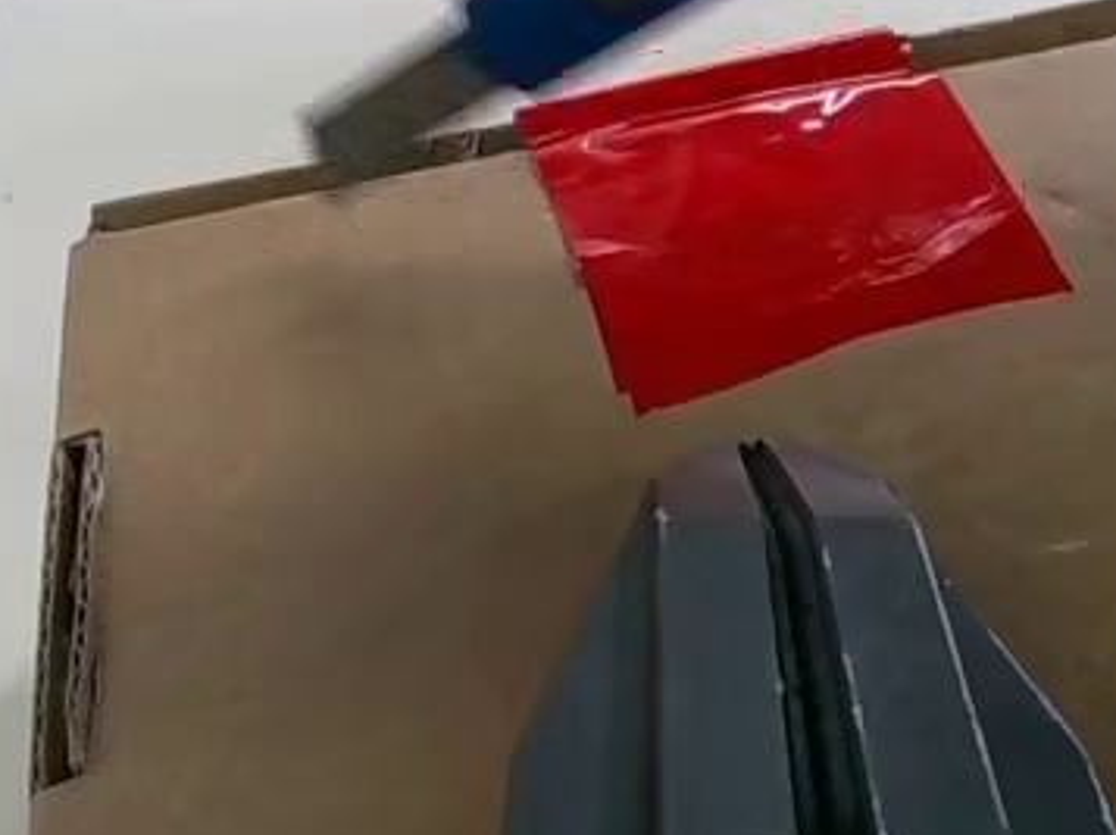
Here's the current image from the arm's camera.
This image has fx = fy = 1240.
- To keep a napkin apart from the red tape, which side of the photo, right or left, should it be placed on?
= left
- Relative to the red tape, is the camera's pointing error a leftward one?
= yes
